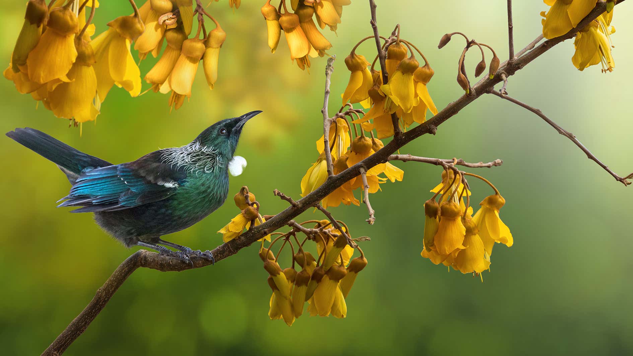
I want the one farther from the camera, the tui bird located at x=149, y=185 or the cluster of yellow blossoms located at x=463, y=227. Use a full sentence. -> For the tui bird located at x=149, y=185 versus the cluster of yellow blossoms located at x=463, y=227, the deeper object is the tui bird.
Which is nearer to us in this shot, the thin twig located at x=327, y=116 or the surface at x=68, y=266? Use a full sentence. -> Of the surface at x=68, y=266 and the thin twig located at x=327, y=116, the one nearer the lens is the thin twig located at x=327, y=116.
What is the true 3D distance from the tui bird located at x=149, y=185 to the cluster of yellow blossoms located at x=463, y=227? Use mm. Use a full sentence. -> The direct distance between the tui bird located at x=149, y=185 and the cluster of yellow blossoms located at x=463, y=227 works out to 366 millimeters.
Compute the depth of the tree branch located at x=564, y=134 in camera coordinates. Use mm. Use a full sentence. -> Along the camera's viewing axis, the tree branch located at x=564, y=134 is 643 millimeters out.
Is the distance from the camera to the surface at x=70, y=233 smaller than the distance from the camera to the surface at x=110, y=201? Reply YES or NO. -> NO
